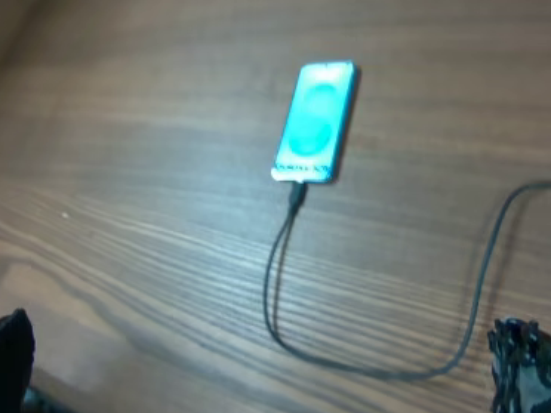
(1) Should you shift left or right to be lined up with the phone?
Solution: right
(2) Give the along-axis distance from the fingertip plane to the phone. Answer in centimeters. Digits only.
Solution: 43.2
